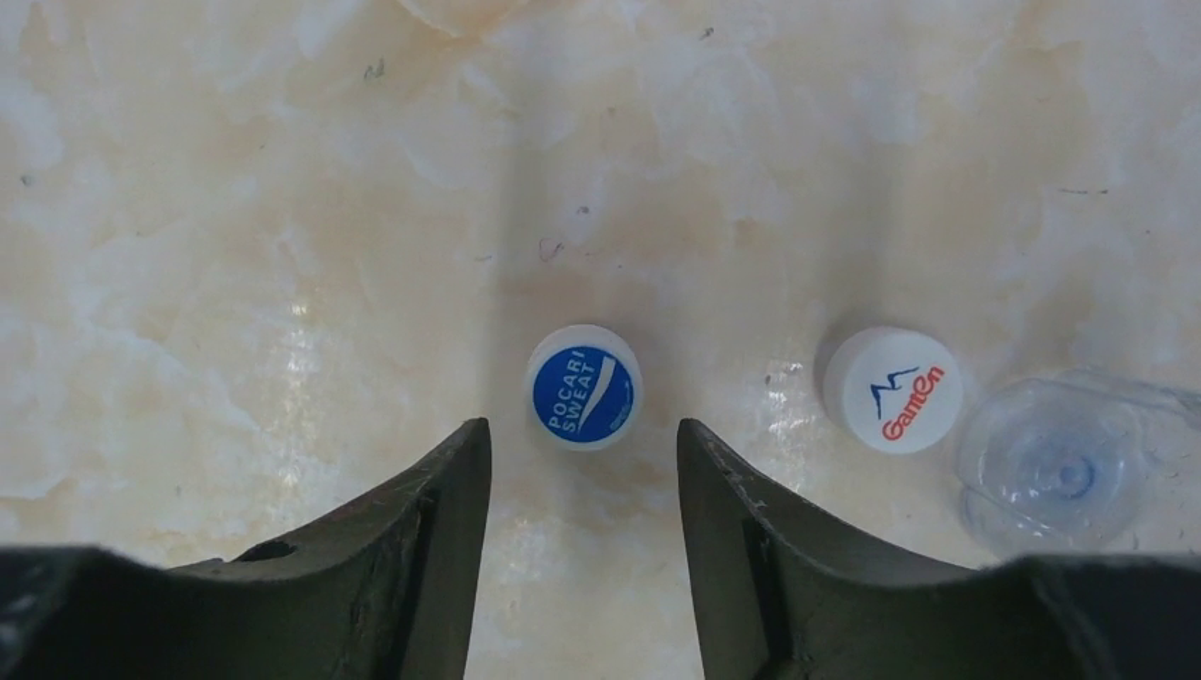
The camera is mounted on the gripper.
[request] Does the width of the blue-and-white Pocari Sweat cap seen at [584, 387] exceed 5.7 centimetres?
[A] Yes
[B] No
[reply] B
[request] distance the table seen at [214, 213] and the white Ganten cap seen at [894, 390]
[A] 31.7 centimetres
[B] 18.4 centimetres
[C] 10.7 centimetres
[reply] B
